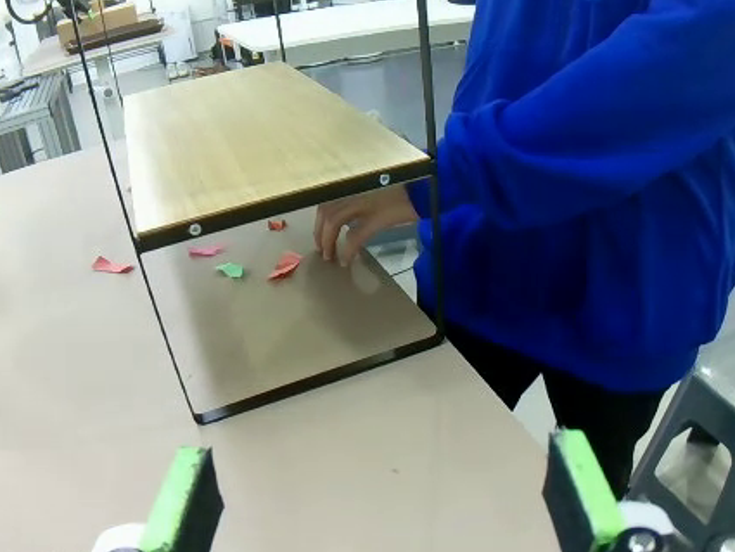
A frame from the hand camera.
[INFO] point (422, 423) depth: 16.9 in.
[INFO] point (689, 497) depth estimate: 44.8 in.
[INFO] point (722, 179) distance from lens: 16.6 in.
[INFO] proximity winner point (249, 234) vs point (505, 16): Point (505, 16).
